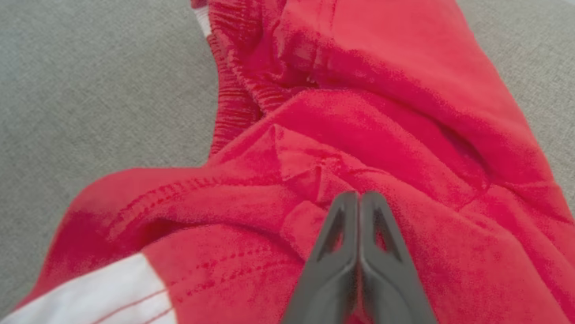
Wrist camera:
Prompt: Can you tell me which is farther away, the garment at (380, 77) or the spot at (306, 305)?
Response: the garment at (380, 77)

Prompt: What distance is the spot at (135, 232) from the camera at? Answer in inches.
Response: approximately 4.4 inches

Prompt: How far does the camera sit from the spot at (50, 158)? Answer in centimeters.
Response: approximately 18.4 centimeters

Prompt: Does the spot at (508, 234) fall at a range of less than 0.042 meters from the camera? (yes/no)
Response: no

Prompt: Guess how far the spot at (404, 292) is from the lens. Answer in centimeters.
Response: approximately 6.4 centimeters

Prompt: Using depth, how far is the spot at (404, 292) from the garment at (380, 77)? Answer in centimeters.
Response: approximately 7.9 centimeters

